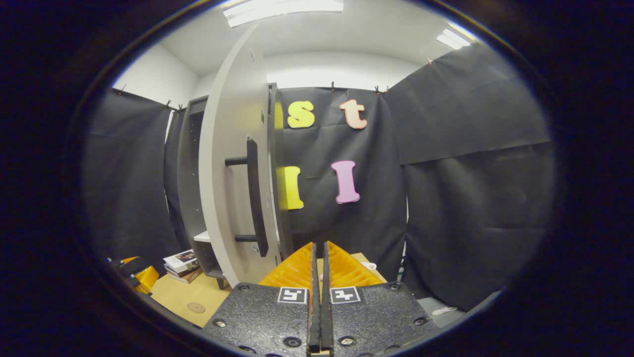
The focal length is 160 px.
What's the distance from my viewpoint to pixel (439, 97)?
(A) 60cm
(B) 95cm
A
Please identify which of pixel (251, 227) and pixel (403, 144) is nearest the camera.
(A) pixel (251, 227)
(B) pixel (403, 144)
A
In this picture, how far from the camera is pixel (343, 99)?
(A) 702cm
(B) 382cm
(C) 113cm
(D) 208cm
C
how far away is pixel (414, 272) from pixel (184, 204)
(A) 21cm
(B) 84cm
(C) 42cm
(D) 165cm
D
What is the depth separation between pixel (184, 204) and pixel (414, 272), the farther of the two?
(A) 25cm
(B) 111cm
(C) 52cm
C
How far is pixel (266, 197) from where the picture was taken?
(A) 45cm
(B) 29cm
A
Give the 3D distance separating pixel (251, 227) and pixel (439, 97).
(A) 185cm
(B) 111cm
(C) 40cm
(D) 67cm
B
